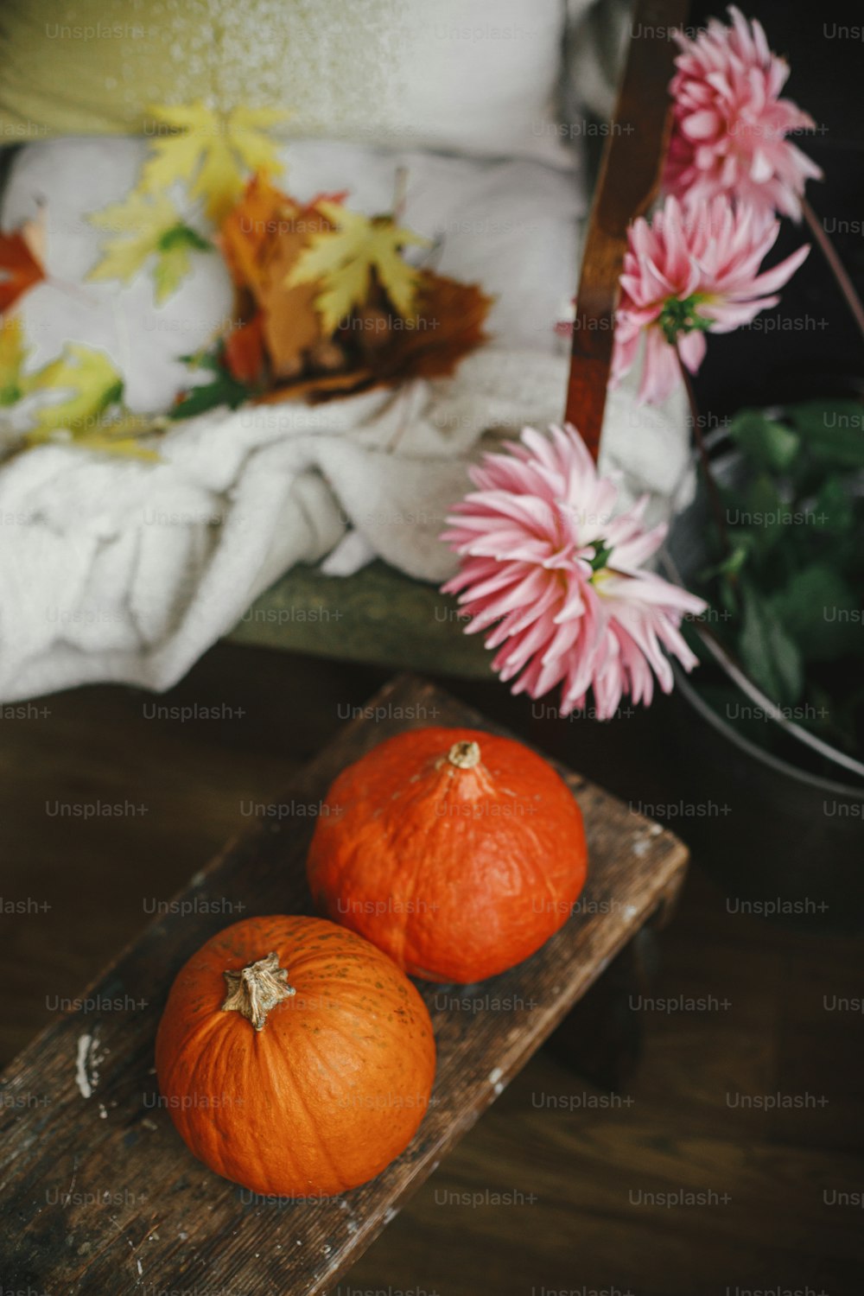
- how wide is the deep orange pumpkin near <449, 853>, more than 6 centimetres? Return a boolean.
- true
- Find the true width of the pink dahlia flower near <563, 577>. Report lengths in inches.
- 6 inches
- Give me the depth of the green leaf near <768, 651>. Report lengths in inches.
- 41 inches
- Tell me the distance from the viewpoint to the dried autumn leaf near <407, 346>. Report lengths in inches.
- 43 inches
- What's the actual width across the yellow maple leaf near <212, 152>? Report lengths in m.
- 0.12 metres
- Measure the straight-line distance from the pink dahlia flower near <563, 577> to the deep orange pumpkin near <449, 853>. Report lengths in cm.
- 16 centimetres
